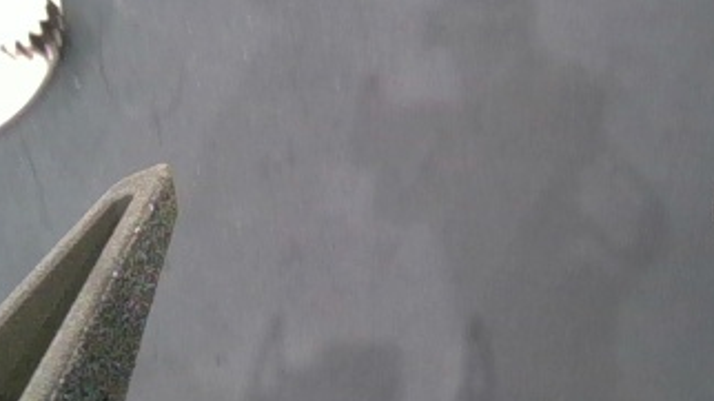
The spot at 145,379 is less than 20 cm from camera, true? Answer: No.
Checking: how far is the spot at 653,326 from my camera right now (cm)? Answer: 37.6
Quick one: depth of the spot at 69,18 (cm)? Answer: 39.8
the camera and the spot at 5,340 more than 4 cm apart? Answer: Yes.
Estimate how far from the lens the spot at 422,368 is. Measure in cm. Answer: 37.1
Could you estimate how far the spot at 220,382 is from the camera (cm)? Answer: 36.8
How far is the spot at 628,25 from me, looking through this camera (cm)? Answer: 40.2
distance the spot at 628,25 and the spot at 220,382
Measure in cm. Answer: 29.6
